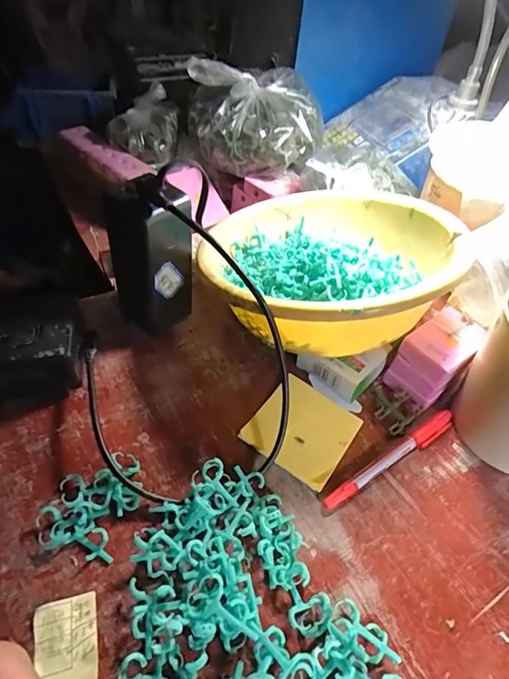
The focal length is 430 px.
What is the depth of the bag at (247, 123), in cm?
50.9
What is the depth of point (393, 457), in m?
0.328
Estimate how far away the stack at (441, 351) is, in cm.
37.5
